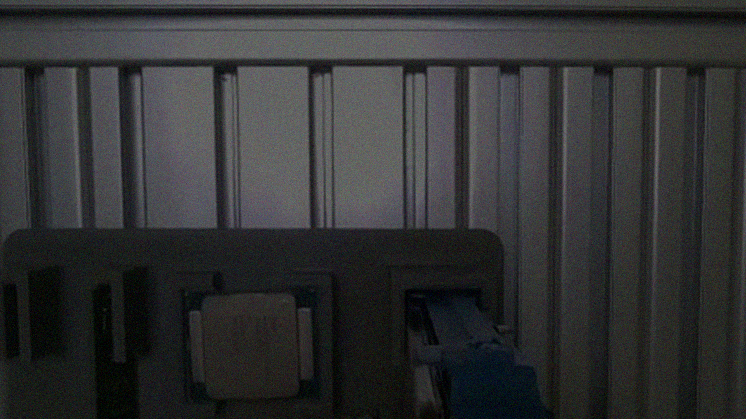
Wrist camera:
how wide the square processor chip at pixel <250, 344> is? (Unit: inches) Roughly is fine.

roughly 2 inches

